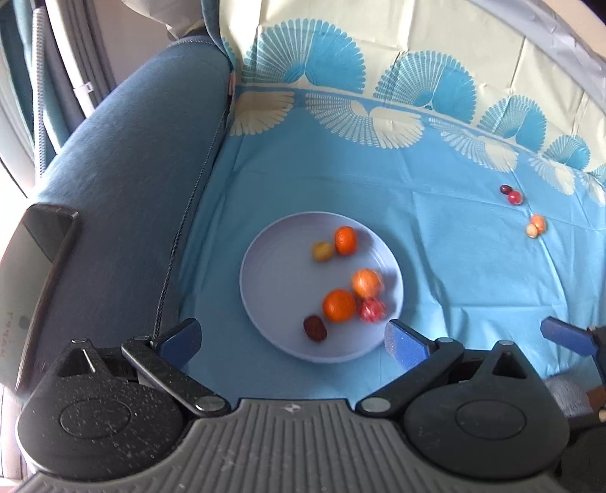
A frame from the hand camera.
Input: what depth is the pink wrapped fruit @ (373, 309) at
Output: Around 30.4 cm
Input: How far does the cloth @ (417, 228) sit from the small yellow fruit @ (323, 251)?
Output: Around 16.7 cm
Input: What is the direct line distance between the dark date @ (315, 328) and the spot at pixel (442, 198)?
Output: Around 32.8 cm
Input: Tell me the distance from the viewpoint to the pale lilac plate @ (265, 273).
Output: Around 33.5 cm
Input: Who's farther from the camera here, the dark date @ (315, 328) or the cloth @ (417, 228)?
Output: The cloth
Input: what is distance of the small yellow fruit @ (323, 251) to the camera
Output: Around 35.1 cm
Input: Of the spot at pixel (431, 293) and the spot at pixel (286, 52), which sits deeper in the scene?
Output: The spot at pixel (286, 52)
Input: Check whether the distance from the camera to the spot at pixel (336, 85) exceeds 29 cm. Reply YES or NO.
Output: YES
